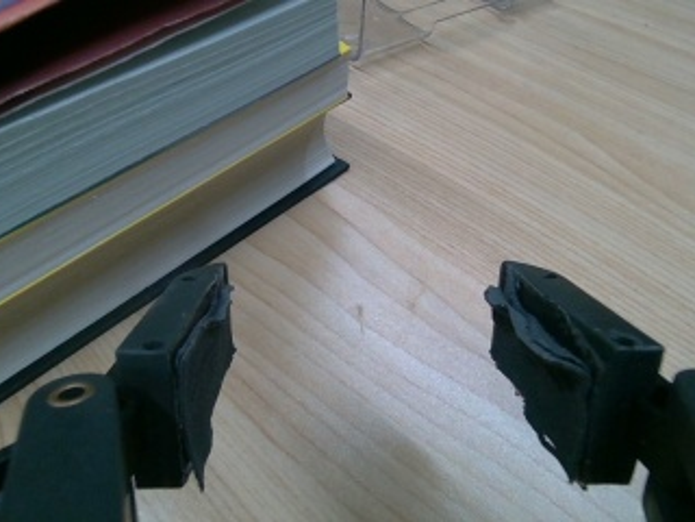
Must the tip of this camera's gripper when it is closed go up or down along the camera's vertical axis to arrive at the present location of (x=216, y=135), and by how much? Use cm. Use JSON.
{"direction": "up", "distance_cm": 4.0}

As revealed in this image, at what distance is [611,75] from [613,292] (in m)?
0.133

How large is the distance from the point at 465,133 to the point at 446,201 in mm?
41

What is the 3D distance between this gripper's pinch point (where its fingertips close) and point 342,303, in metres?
0.042

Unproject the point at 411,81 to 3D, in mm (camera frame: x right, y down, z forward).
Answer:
(30, -85, 226)

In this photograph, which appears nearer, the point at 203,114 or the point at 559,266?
the point at 203,114

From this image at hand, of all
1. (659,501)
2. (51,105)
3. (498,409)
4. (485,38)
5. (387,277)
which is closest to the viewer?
(659,501)

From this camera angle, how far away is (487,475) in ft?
0.416

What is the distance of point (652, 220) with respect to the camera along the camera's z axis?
18.3 cm

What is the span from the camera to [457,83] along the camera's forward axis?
22.7 centimetres

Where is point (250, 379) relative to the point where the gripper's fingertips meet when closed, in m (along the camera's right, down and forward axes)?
(-0.031, 0.028, 0.025)

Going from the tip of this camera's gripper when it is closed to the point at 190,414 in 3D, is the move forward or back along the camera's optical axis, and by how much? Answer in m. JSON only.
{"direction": "back", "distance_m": 0.043}

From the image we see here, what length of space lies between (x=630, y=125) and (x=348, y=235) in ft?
0.470

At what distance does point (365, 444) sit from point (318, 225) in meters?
0.078

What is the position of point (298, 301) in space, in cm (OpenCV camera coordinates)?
(-1.6, 1.3, 15.4)

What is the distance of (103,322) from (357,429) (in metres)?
0.084

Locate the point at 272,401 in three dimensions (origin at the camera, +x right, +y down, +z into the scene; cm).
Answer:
(-2.2, 4.0, 13.4)

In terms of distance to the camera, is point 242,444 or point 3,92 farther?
point 242,444

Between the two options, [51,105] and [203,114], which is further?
[203,114]

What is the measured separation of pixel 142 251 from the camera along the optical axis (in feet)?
0.466

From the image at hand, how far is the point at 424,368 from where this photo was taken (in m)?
0.143

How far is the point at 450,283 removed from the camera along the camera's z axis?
161mm

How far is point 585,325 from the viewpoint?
0.245 feet

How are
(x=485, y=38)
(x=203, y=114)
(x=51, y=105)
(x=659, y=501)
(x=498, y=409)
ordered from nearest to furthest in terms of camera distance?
(x=659, y=501), (x=51, y=105), (x=203, y=114), (x=498, y=409), (x=485, y=38)

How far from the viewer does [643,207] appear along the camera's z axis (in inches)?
7.35

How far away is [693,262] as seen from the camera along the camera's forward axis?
173mm

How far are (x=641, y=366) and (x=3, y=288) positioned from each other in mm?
125
